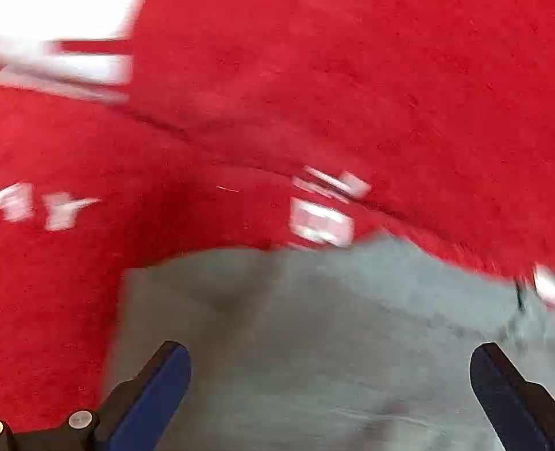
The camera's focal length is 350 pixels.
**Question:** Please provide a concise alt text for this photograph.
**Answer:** A close view of grey fabric lying against red material with white markings, with dark gripper tips at the lower edges.

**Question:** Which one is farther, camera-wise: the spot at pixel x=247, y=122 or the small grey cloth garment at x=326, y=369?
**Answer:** spot at pixel x=247, y=122

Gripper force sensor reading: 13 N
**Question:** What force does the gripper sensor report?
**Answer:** The gripper force sensor reports 13 N.

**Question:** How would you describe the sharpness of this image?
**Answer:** The image is noticeably blurry, with soft edges throughout.

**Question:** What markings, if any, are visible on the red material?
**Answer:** The red material bears several white markings, which appear blurred and cannot be read clearly.

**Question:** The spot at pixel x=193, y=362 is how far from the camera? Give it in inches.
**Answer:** 6.1

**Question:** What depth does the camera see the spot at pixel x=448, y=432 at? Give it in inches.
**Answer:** 6.0

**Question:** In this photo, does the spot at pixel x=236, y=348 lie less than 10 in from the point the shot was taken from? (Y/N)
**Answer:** Y

